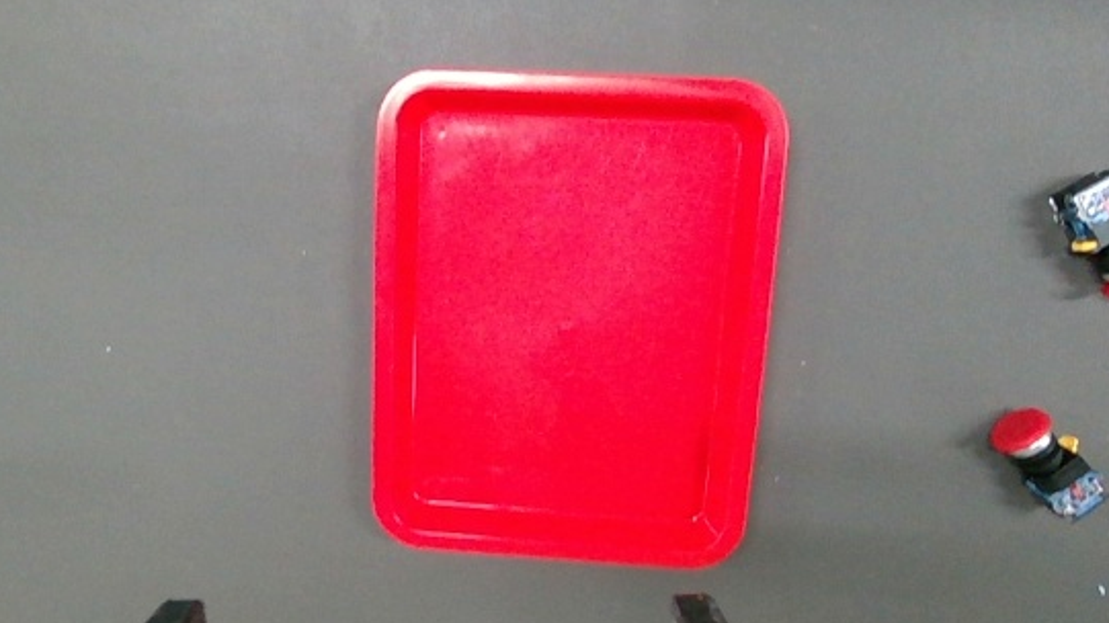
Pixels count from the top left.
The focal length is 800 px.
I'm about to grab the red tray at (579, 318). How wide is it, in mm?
Just about 268 millimetres.
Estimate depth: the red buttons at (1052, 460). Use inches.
Its depth is about 20.4 inches.
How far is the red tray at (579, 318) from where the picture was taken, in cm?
55.9 centimetres, roughly.
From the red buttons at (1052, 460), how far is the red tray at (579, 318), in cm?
About 32.5 centimetres, straight-line.
